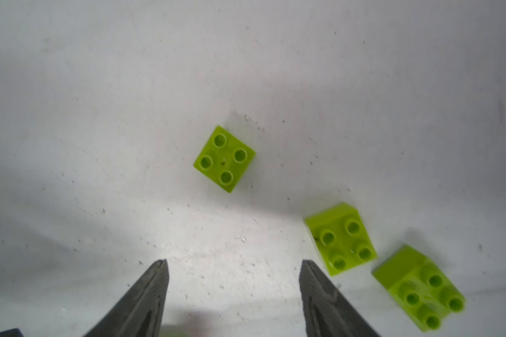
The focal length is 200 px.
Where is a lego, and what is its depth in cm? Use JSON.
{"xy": [409, 276], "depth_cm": 12.5}
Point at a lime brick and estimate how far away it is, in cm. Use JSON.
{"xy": [337, 229], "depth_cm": 12.8}
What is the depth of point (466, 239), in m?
0.136
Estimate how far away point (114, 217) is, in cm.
16.2
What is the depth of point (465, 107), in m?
0.136
